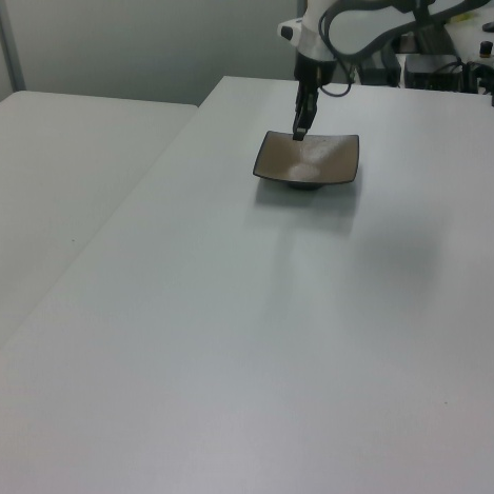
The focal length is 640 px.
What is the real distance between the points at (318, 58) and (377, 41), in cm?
17.1
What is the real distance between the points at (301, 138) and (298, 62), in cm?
15.9
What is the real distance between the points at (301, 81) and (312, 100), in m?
0.04
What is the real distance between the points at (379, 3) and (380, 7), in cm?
0.7
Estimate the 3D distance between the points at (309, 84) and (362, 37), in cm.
21.0
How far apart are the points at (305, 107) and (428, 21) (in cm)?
29.7
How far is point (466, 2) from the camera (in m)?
0.92
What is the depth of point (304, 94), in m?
1.23
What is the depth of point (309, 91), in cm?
121.3
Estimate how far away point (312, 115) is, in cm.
122.1
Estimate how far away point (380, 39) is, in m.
1.00
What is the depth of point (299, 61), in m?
1.20
